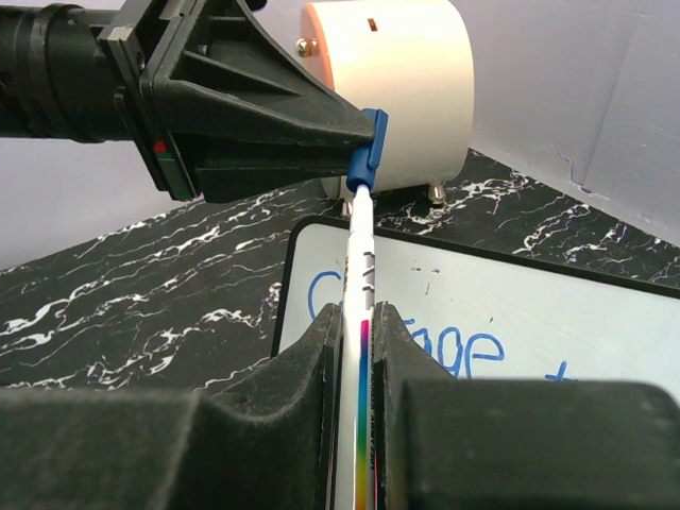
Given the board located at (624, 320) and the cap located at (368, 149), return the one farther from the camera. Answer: the board
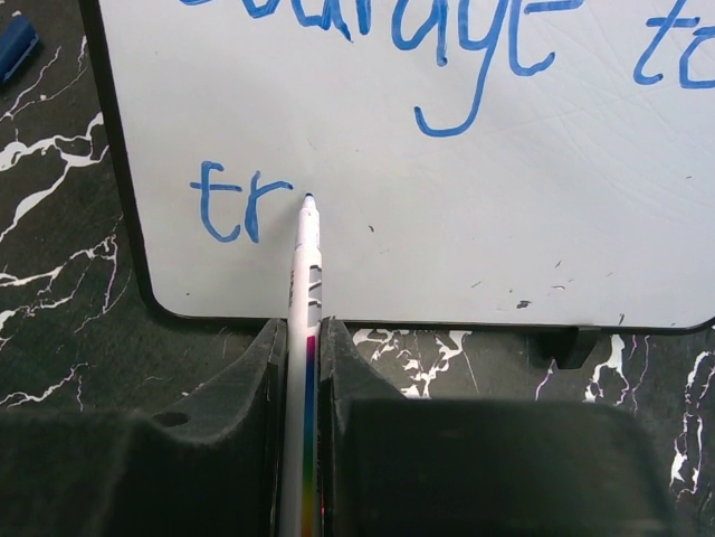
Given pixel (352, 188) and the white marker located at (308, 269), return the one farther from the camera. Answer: pixel (352, 188)
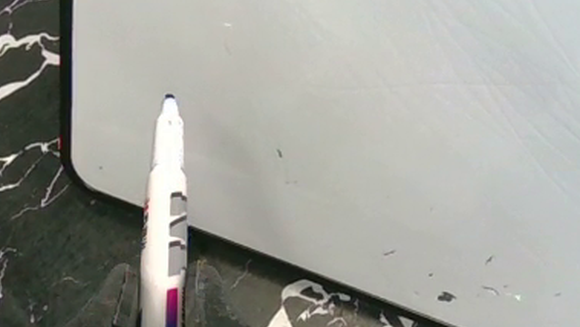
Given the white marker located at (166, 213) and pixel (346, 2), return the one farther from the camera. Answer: pixel (346, 2)
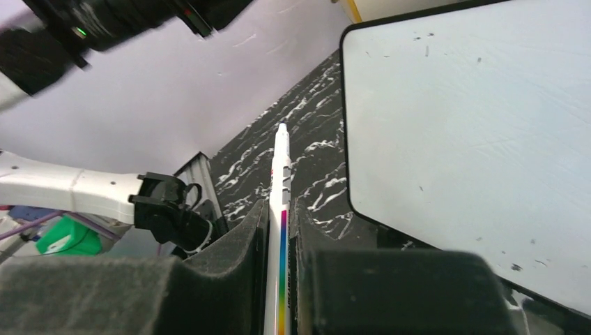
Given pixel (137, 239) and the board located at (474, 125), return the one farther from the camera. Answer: pixel (137, 239)
